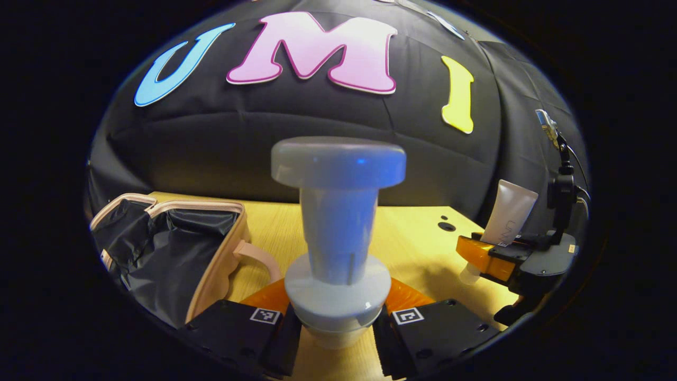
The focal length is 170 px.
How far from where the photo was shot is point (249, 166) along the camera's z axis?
14.02 inches

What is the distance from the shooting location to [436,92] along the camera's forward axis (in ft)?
1.020

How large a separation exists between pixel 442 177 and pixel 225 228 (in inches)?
23.36

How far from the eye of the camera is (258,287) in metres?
0.172

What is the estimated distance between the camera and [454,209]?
55.1 centimetres

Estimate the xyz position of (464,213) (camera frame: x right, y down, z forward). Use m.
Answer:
(0.550, 0.099, 0.621)

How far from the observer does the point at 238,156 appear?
0.333 meters

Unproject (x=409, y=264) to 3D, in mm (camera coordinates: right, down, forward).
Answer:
(120, 143, 268)

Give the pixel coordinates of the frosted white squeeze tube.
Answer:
(508, 212)

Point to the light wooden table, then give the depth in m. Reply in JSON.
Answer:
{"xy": [418, 238], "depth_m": 0.354}

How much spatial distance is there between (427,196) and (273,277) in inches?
20.13

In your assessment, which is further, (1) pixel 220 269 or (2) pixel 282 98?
(2) pixel 282 98

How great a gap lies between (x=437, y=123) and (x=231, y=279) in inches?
22.24

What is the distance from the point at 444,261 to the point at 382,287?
288 mm

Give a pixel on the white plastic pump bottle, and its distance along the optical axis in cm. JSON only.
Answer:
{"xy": [337, 232], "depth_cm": 5.8}

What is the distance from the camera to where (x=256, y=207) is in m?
0.399

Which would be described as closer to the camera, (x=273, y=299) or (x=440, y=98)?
(x=273, y=299)

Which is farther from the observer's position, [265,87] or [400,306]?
[265,87]

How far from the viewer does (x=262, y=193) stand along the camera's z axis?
0.413 m

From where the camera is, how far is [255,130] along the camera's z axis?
0.306m
